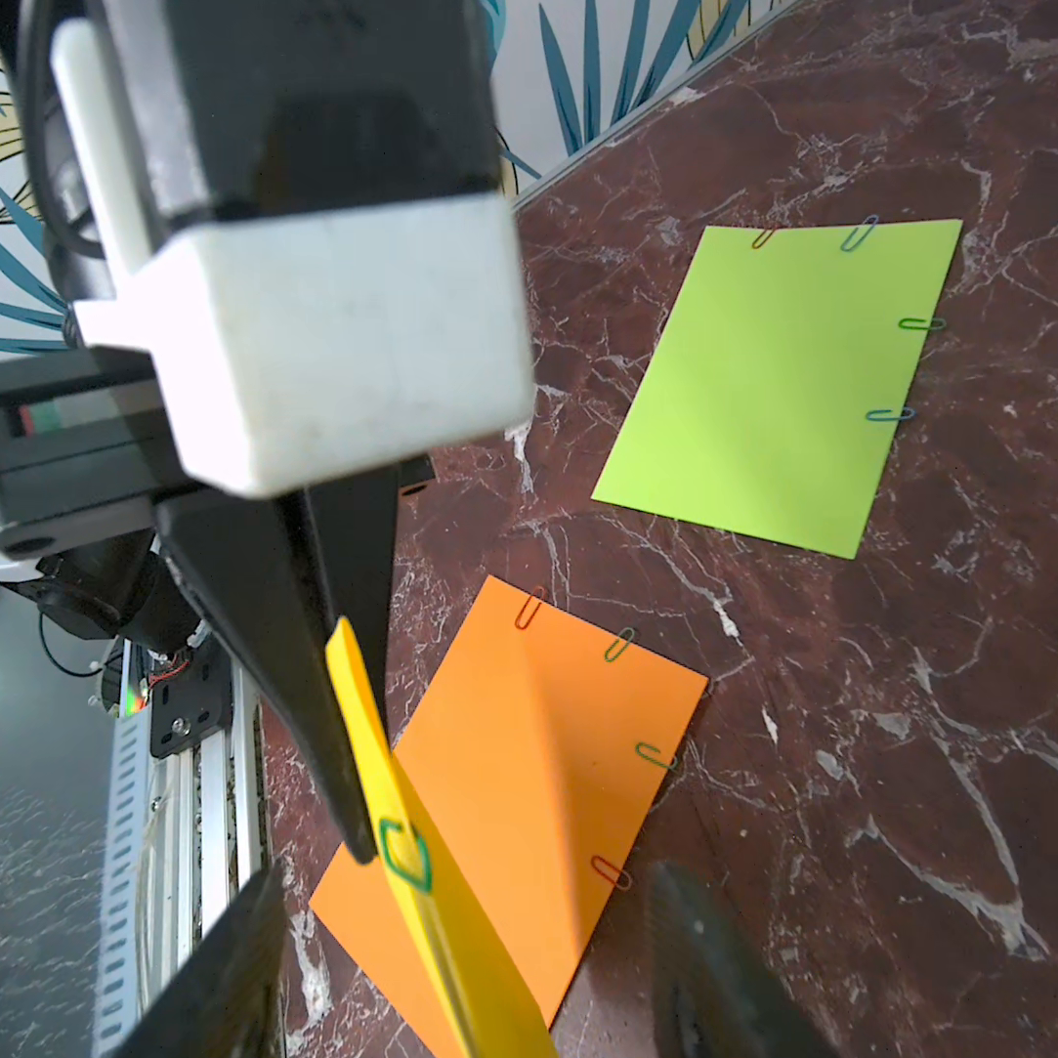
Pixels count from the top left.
Question: Pushing the lime green document leftward: does that bring it nearer the image centre?
Answer: yes

Question: If the lime green document is tapped gently on its right side as the camera sees it, so it shifts a bit, are the green paperclip and the lime green document closer together or further apart afterwards?
Answer: closer together

Question: Which of the lime green document or the green paperclip could a straight wire from the camera reach only using the longer length?
Answer: the lime green document

Question: Pulled directly away from the camera, would the lime green document lead the way ahead of the green paperclip?
Answer: yes

